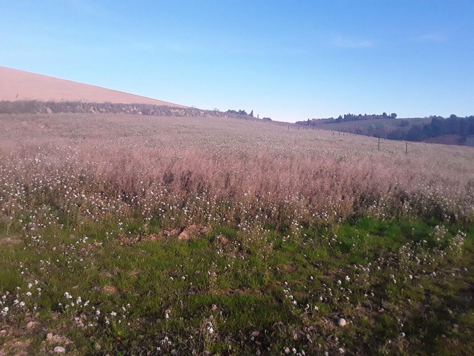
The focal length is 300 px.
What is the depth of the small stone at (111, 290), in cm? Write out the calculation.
Edge pixels: (103, 289), (117, 290)
Physical span ~ 20.2 cm
Apparent span = sqrt((117 - 103)**2 + (290 - 289)**2) = 14 px
Distance from the camera = focal length * physical span / apparent span = 300 * 20.2 / 14 = 432.9 cm
